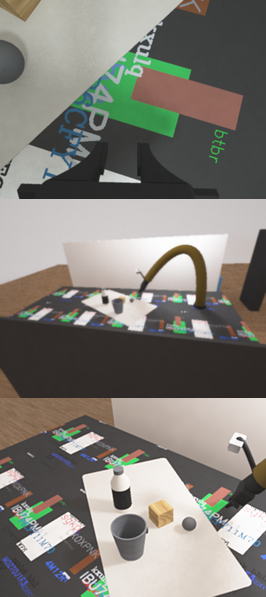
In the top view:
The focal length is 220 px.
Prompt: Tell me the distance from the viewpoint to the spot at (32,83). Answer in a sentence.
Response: From the lens, the spot at (32,83) is about 21.4 centimetres away.

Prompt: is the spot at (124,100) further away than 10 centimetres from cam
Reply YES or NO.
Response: YES.

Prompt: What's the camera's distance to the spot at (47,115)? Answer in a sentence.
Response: The camera sees the spot at (47,115) at a depth of 20.9 centimetres.

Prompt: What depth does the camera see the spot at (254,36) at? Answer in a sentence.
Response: In camera coordinates, the spot at (254,36) has a depth of 22.6 centimetres.

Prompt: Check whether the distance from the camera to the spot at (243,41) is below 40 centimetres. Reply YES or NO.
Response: YES.

